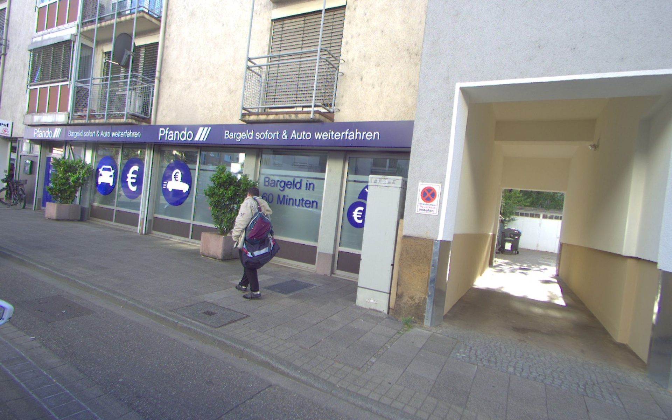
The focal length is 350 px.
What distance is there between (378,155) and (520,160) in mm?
9257

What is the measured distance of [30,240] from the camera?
7319 mm

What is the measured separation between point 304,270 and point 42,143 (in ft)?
39.6

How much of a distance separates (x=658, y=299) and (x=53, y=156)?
14604 mm

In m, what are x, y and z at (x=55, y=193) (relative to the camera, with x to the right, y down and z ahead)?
(-8.61, -0.76, 10.56)

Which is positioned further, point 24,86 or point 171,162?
point 24,86

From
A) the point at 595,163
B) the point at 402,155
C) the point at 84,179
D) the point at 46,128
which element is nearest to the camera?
the point at 402,155

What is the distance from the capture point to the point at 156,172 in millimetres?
9685

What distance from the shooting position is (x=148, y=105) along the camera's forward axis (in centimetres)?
1008

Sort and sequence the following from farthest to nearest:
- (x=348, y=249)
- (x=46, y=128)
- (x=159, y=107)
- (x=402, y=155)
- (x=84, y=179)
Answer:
(x=46, y=128)
(x=84, y=179)
(x=159, y=107)
(x=348, y=249)
(x=402, y=155)

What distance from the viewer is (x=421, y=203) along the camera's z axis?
469cm

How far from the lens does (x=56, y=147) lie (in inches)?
514

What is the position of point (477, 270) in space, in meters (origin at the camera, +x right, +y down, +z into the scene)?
(3.52, 1.23, 8.70)

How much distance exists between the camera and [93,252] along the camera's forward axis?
688cm

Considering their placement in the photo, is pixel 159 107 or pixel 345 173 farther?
pixel 159 107

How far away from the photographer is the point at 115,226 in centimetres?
1054

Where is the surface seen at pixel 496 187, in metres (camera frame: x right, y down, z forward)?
(5.30, -1.02, 11.51)

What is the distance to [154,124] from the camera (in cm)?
959

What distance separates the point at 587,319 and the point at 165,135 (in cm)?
986

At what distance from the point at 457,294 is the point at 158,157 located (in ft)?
28.0

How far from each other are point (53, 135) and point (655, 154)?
50.4 ft

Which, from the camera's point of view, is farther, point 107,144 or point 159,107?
point 107,144

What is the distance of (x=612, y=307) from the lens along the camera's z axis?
18.2ft
